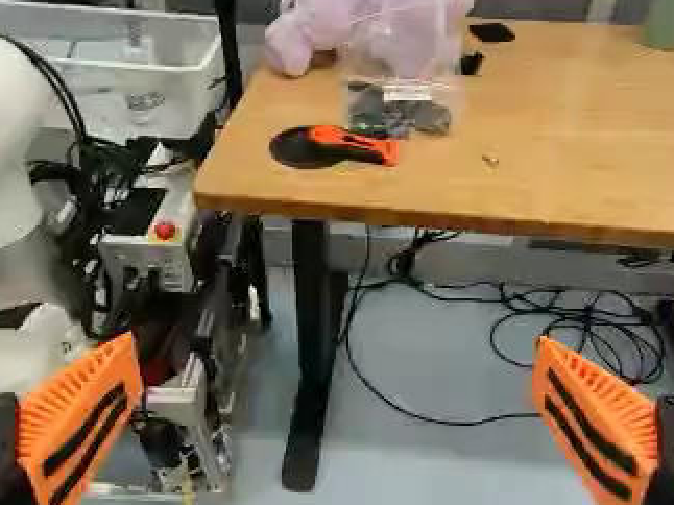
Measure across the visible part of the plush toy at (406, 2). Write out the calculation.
True span: about 27.9 cm
Endpoints: (282, 2), (474, 2)
Span in the image = 474 - 282 = 192 px
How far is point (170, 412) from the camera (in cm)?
66.9
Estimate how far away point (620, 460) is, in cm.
12.6
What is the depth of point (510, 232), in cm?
49.6
